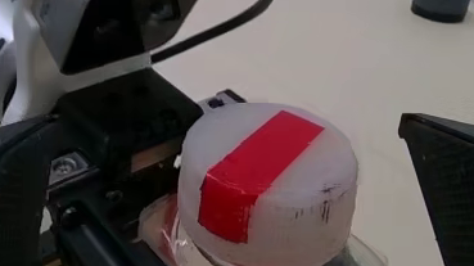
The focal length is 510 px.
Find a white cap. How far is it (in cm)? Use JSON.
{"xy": [267, 185], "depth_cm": 9.7}
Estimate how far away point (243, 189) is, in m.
0.096
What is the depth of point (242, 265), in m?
0.104
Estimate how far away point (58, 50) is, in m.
0.146
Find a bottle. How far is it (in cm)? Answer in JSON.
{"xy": [253, 233], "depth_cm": 9.9}
